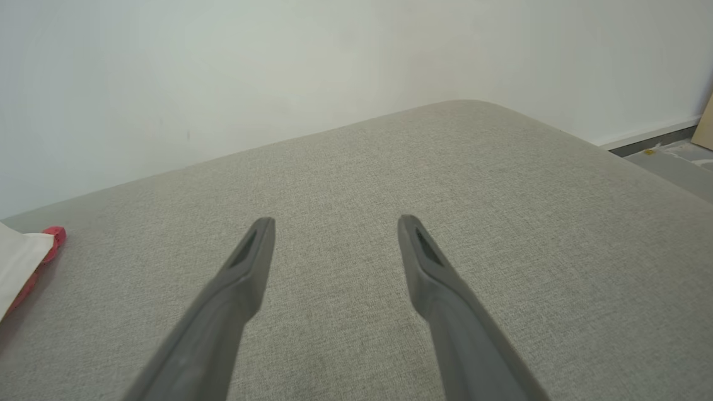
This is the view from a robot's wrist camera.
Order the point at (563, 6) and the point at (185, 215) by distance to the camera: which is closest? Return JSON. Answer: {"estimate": "point at (185, 215)"}
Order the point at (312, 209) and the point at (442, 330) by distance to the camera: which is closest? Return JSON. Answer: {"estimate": "point at (442, 330)"}
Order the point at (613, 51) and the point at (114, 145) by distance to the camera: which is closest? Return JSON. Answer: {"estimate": "point at (114, 145)"}
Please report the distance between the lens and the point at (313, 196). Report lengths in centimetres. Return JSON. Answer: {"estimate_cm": 28.0}
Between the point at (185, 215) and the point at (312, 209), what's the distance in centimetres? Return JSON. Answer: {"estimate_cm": 12.5}
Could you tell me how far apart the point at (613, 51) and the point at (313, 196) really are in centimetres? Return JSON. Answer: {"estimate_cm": 73.8}
